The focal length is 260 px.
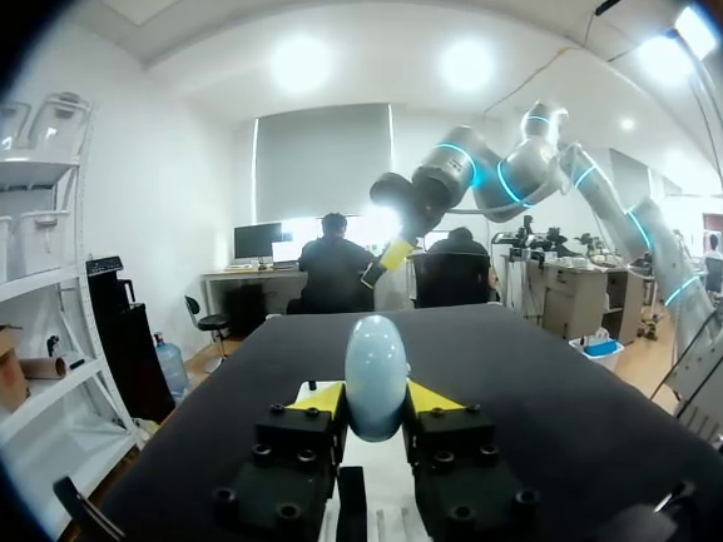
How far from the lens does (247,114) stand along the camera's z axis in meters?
2.405

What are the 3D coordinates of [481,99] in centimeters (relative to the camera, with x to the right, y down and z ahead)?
(128.0, -191.1, 222.3)

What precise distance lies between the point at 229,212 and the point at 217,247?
0.455 meters

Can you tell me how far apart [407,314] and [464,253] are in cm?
90.5

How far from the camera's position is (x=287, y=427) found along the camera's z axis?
0.067 meters

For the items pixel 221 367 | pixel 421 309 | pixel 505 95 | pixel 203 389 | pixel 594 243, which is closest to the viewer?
pixel 203 389

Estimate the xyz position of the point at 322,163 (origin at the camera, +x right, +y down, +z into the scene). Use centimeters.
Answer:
(-41.8, -114.4, 261.8)

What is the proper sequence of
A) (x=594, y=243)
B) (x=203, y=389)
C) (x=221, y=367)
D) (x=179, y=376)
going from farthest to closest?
(x=594, y=243), (x=179, y=376), (x=221, y=367), (x=203, y=389)

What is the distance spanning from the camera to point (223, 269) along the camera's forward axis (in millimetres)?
2395

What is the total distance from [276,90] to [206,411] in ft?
8.941

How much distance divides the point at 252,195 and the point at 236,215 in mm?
297

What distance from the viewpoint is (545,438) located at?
184 mm

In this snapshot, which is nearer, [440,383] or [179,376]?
[440,383]

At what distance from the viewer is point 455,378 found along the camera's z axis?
0.347 metres

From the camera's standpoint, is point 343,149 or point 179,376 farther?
point 343,149

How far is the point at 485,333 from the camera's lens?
19.79 inches

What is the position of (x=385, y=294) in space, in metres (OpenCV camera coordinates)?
(0.246, 0.246, 2.723)

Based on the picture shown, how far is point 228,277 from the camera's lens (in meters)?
2.088

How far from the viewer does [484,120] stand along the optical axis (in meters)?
2.467

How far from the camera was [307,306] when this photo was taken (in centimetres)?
189.5

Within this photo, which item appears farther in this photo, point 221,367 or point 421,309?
point 421,309

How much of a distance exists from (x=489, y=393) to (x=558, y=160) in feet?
1.265

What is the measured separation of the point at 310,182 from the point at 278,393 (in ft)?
8.537
